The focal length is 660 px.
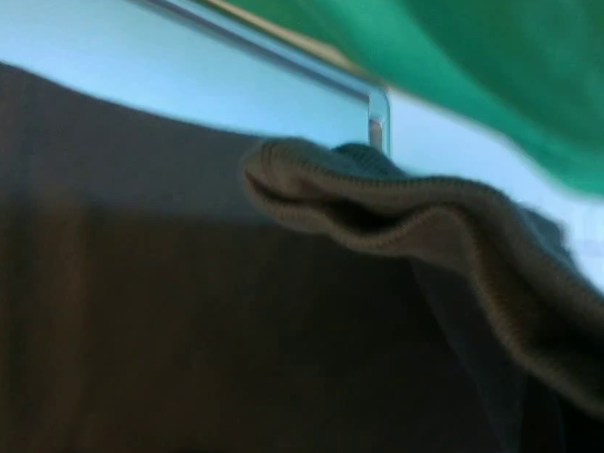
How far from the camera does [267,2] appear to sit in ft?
0.887

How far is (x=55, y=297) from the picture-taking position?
8.30 inches

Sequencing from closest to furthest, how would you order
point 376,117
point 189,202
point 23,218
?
1. point 23,218
2. point 189,202
3. point 376,117

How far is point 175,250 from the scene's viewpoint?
9.53 inches

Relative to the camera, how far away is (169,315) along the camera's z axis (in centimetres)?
23.6

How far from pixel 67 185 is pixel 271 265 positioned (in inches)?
3.43

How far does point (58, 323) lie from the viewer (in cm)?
21.0

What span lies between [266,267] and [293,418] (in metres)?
0.063

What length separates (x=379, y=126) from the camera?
0.334 meters

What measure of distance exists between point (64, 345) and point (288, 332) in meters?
0.092

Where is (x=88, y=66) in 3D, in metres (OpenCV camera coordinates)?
(-0.070, -0.053, 0.225)

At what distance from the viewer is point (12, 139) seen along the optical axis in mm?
205

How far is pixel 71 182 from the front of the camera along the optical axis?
21.9 cm

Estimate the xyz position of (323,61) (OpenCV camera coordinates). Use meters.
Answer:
(0.010, -0.077, 0.307)

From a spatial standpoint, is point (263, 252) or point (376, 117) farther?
point (376, 117)

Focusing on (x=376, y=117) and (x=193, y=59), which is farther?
(x=376, y=117)

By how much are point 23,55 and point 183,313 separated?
0.099 meters

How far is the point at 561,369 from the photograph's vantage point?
0.278ft

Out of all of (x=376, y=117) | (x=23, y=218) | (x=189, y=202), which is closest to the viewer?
(x=23, y=218)

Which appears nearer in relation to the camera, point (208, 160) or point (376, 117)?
point (208, 160)

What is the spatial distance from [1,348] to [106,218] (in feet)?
0.171

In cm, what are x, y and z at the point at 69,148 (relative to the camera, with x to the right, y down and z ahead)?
(-7.5, -2.5, 21.9)

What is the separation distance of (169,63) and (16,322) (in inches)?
4.16
